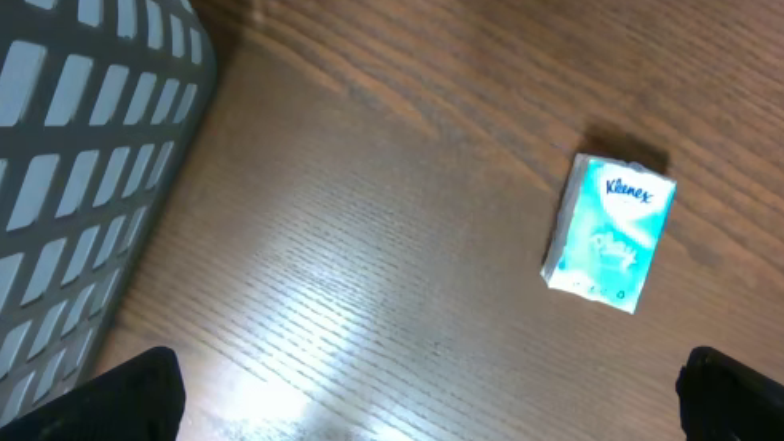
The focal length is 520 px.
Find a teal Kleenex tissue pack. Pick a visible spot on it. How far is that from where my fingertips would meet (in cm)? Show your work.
Where the fingertips would meet: at (421, 378), depth ≈ 9.5 cm
Teal Kleenex tissue pack: at (618, 195), depth ≈ 27.2 cm
Ahead = object depth - fingertip depth = 27.2 - 9.5 = 17.7 cm
Right of the fingertips ≈ 10.2 cm
Down from the fingertips ≈ -3.3 cm
Total distance = √(ahead² + right² + down²) = √(17.7² + 10.2² + (-3.3)²) = 20.7 cm
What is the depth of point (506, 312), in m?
0.311
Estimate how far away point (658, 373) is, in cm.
31.1
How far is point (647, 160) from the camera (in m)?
0.299
